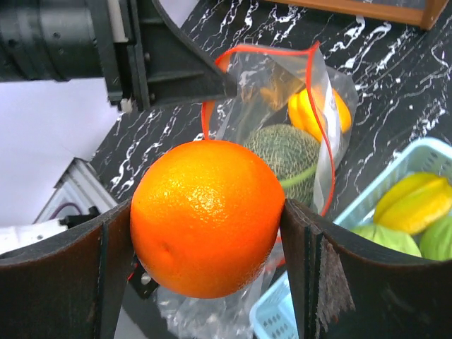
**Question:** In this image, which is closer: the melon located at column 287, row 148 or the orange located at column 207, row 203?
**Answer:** The orange.

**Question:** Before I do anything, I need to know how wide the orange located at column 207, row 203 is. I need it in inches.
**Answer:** About 2.6 inches.

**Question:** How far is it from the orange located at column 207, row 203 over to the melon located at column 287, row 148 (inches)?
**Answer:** About 9.4 inches.

